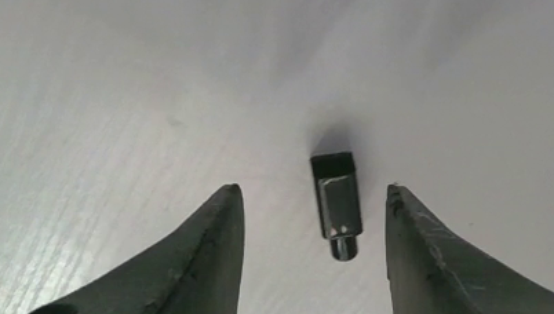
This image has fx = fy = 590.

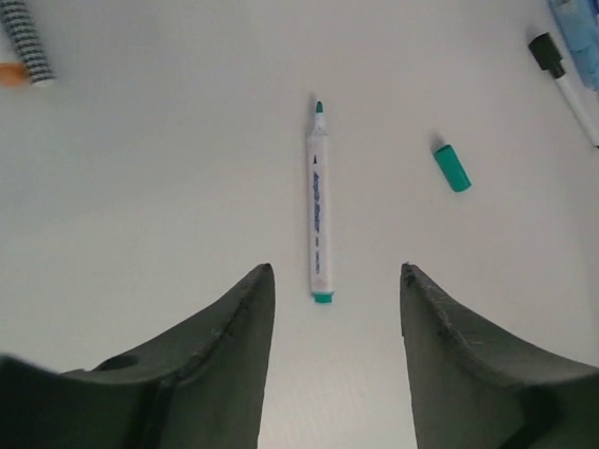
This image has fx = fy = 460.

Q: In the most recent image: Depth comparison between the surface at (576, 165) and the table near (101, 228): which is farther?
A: surface at (576, 165)
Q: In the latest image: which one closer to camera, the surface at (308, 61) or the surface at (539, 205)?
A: surface at (308, 61)
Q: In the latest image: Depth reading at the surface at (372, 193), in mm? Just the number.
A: 270
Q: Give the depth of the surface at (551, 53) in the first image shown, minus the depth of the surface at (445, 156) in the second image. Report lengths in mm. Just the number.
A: -120
